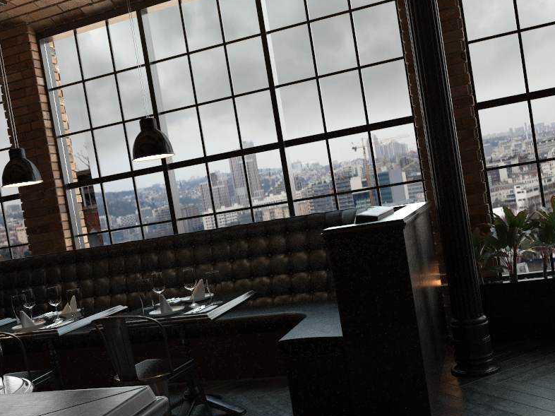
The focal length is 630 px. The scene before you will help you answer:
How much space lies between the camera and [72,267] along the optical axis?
19.7 ft

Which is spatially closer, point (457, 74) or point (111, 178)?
point (457, 74)

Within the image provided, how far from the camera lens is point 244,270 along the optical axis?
17.8ft

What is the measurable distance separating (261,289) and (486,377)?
1.99 m

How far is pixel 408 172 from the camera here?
18.3ft

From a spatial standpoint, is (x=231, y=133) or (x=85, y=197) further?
(x=85, y=197)

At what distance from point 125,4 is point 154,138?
275cm

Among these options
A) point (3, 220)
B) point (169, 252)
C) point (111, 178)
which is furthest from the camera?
point (3, 220)

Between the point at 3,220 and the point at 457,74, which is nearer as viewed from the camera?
the point at 457,74

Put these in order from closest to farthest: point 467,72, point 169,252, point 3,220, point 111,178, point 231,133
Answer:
point 467,72 → point 169,252 → point 231,133 → point 111,178 → point 3,220

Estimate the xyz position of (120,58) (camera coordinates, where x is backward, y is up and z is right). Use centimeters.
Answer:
(-637, 152, -160)

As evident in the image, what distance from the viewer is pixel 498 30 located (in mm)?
5288

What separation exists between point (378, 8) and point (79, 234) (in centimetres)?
378

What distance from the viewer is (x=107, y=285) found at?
586 cm

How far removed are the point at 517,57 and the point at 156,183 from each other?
3.52m

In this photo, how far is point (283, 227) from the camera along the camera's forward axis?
536cm

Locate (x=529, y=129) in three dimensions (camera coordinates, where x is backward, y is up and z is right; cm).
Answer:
(-526, 64, 208)

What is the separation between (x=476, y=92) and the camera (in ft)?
17.6

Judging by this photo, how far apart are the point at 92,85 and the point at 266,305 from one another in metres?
3.03

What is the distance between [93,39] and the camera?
646 cm

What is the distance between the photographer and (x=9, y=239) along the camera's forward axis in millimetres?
6940

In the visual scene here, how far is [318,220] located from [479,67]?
187cm

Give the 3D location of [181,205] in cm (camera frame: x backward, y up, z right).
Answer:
(-627, 3, -97)
